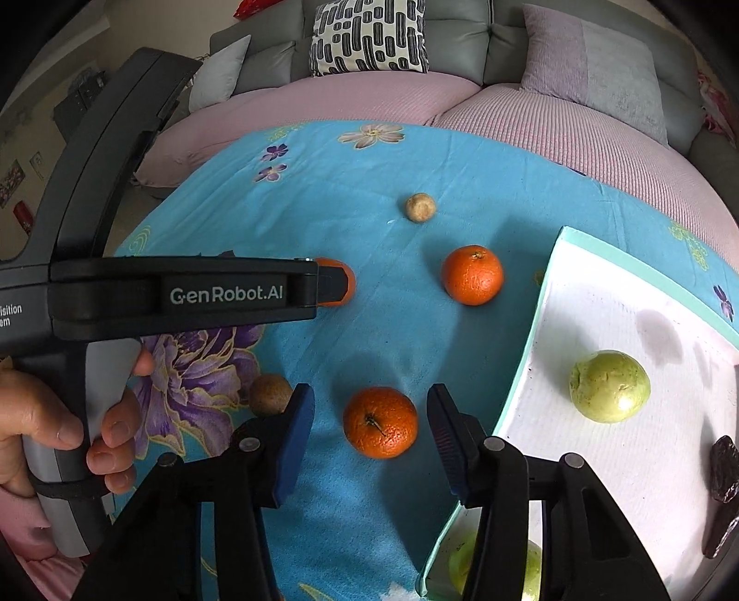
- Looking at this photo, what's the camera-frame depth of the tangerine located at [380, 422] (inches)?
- Its depth is about 4.7 inches.
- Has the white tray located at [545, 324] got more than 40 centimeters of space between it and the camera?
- No
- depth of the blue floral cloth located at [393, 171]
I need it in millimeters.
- Approximately 260 millimeters.
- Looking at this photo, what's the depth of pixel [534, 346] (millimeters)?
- It's roughly 147 millimeters from the lens.
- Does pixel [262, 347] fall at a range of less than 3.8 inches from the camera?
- No
